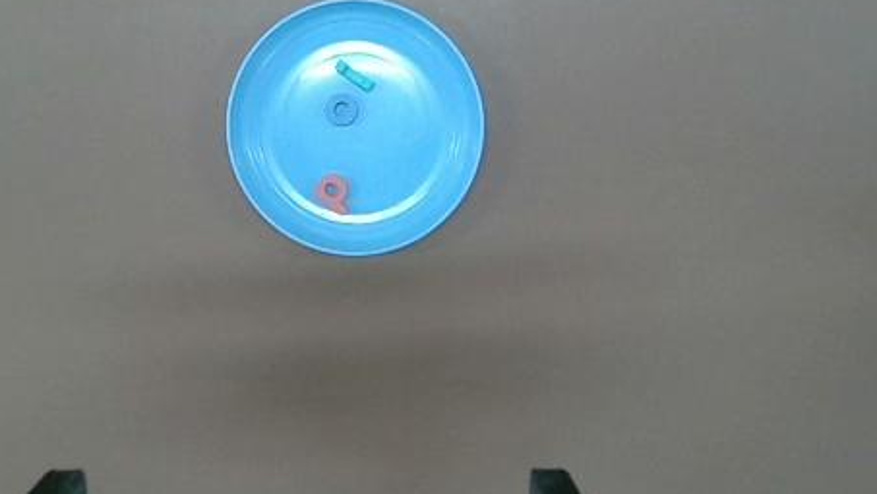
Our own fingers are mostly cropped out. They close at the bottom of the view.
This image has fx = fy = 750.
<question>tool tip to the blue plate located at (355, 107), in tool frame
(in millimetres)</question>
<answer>The blue plate is 7mm to the right, 98mm up and 434mm forward.</answer>
